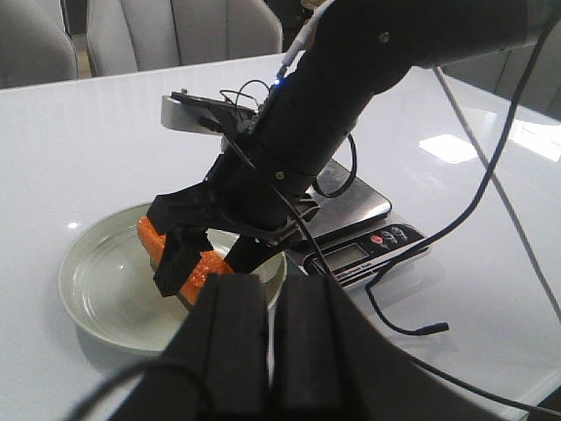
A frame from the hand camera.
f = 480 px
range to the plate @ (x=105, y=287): 42 cm
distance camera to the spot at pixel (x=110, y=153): 65 cm
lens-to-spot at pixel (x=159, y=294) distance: 42 cm
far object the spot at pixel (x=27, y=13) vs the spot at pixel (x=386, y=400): The spot at pixel (x=27, y=13)
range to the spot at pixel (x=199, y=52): 123 cm
